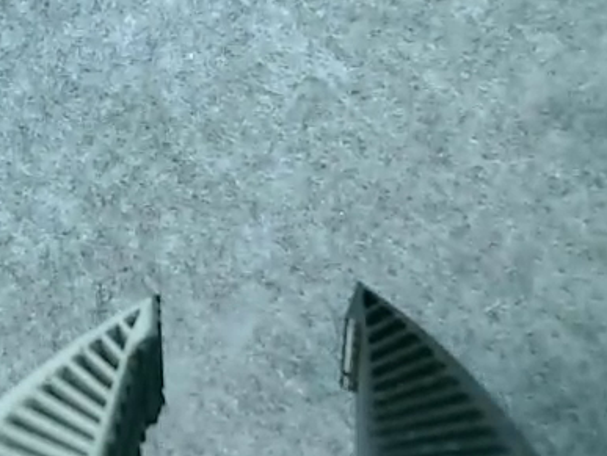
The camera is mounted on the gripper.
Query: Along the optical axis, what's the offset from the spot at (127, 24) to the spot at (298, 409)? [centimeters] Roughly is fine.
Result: -4 cm
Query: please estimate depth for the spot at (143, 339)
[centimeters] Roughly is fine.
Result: 11 cm
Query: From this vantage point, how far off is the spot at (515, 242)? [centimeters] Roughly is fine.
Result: 20 cm
